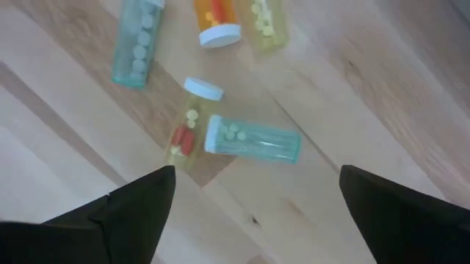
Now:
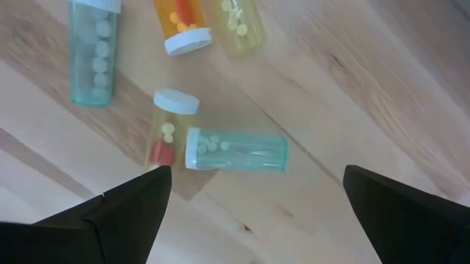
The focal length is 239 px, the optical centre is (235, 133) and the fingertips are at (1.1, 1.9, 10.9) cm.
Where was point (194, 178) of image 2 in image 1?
[209, 165]
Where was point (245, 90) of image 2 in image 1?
[266, 85]
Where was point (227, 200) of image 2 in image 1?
[238, 190]
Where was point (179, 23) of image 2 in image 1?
[213, 20]
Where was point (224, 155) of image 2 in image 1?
[241, 142]
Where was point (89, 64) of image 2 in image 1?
[130, 51]
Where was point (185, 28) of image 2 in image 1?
[218, 24]
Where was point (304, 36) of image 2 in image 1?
[324, 42]
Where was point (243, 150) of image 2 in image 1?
[259, 140]
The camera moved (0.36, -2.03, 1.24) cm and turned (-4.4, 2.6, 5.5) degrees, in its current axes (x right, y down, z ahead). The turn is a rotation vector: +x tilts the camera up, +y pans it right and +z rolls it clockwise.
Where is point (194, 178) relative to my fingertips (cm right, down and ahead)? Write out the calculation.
Match in image 1: (209, 165)
Lens distortion: small
Corrected for the turn = (209, 165) rotated by (4.4, -2.6, -5.5) degrees = (201, 149)
Disparity in y = 149 - 178 = -29 px
Pixels from centre = 149 - 133 = 16 px
Depth = (focal length * move down - pixels from centre * move ahead) / disparity = (239 * (-2.03) - 16 * 1.24) / (-29) = (-485.17 - 19.84) / (-29) = -505.01 / (-29) = 17.4 cm
Right of the camera = (x - centre x) * depth / focal length = (194 - 235) * 17.4 / 239 = -3.0 cm
Down from the camera = (y - centre y) * depth / focal length = (178 - 133) * 17.4 / 239 = 3.3 cm
Offset = (right, down, depth) - fingertips = (-3.0, 3.3, 17.4) - (1.1, 1.9, 10.9) = (-4.1, 1.4, 6.5) cm
If I closed now, would that point be between the fingertips? no
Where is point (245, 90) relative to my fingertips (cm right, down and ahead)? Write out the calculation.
Match in image 1: (266, 85)
Lens distortion: small
Corrected for the turn = (266, 85) rotated by (4.4, -2.6, -5.5) degrees = (250, 64)
Disparity in y = 64 - 90 = -26 px
Pixels from centre = 64 - 133 = -69 px
Depth = (focal length * move down - pixels from centre * move ahead) / disparity = (239 * (-2.03) - (-69) * 1.24) / (-26) = (-485.17 - (-85.56)) / (-26) = -399.61 / (-26) = 15.4 cm
Right of the camera = (x - centre x) * depth / focal length = (245 - 235) * 15.4 / 239 = 0.6 cm
Down from the camera = (y - centre y) * depth / focal length = (90 - 133) * 15.4 / 239 = -2.8 cm
Offset = (right, down, depth) - fingertips = (0.6, -2.8, 15.4) - (1.1, 1.9, 10.9) = (-0.5, -4.7, 4.5) cm
If I closed now, would that point be between the fingertips? no
